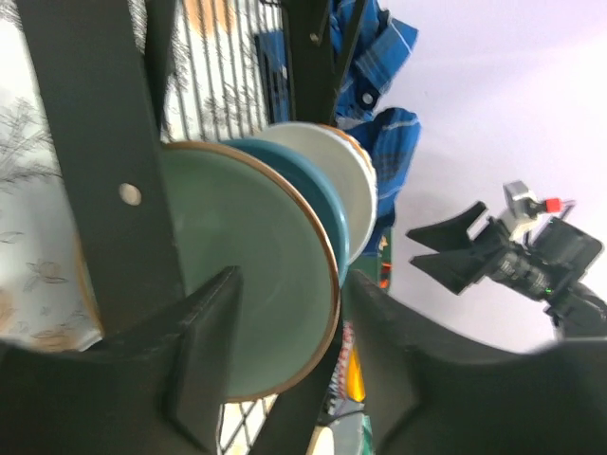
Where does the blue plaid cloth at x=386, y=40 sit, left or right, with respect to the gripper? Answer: right
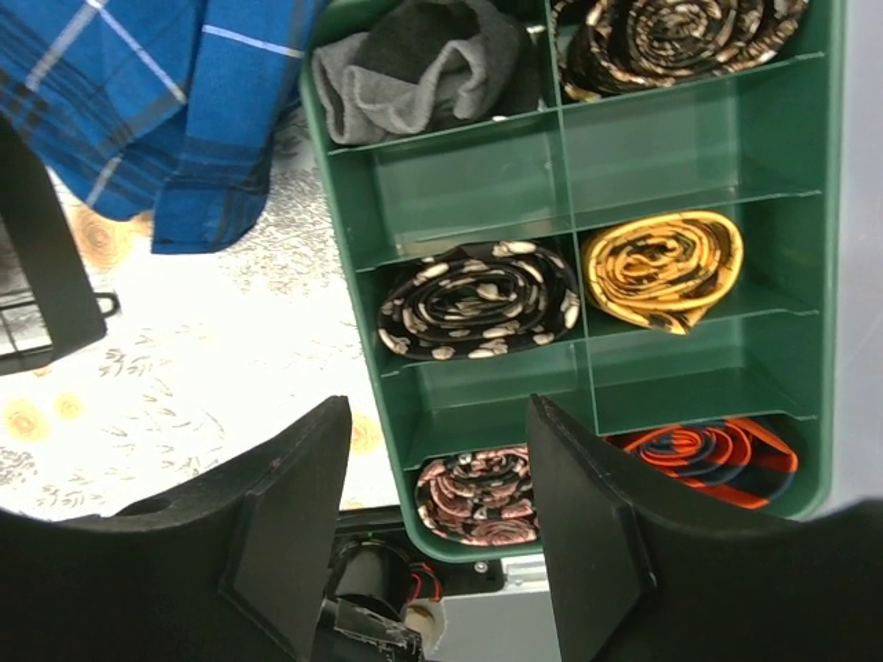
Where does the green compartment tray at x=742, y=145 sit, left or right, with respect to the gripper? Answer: right
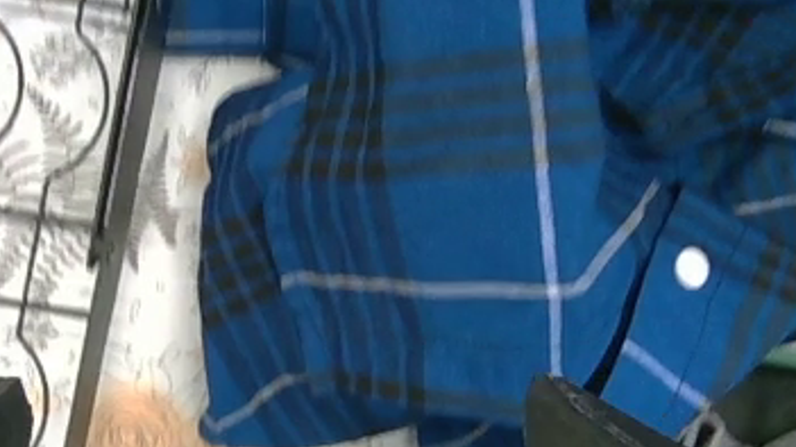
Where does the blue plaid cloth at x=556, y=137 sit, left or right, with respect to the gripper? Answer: right
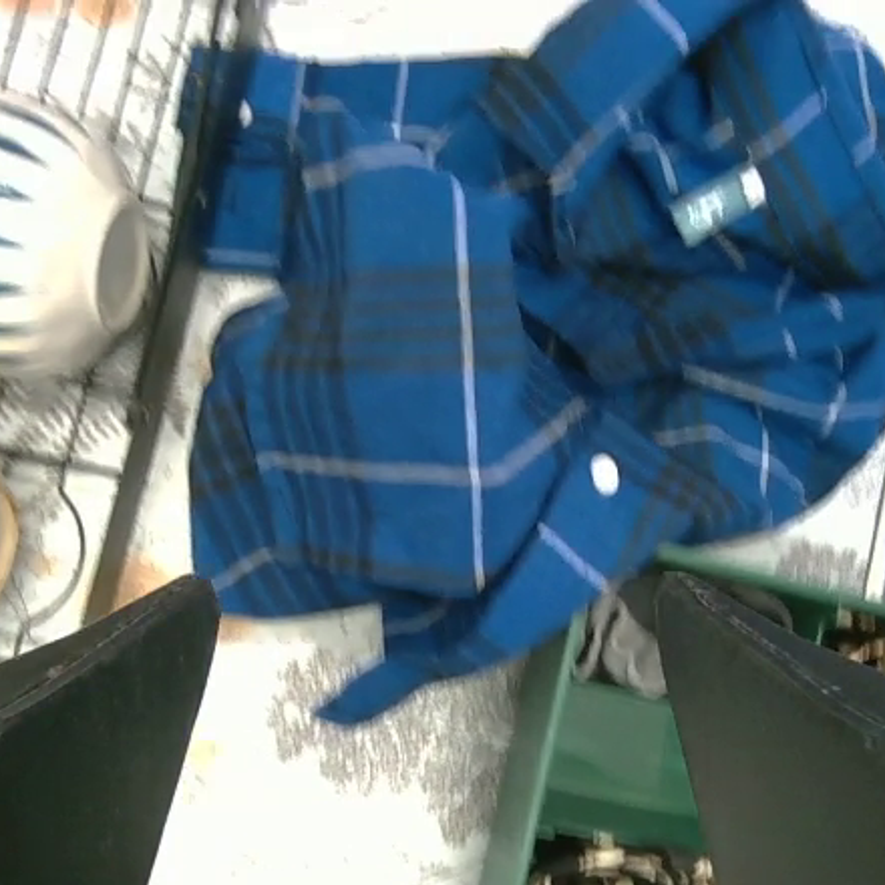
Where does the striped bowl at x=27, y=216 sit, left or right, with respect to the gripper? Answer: left
